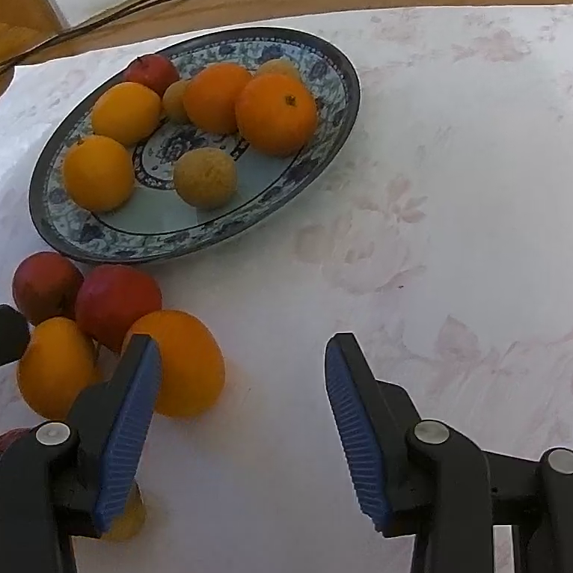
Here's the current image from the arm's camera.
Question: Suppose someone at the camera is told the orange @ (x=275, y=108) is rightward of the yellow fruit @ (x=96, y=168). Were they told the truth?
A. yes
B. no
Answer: A

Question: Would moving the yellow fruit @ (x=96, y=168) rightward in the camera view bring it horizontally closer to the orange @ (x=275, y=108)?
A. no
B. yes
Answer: B

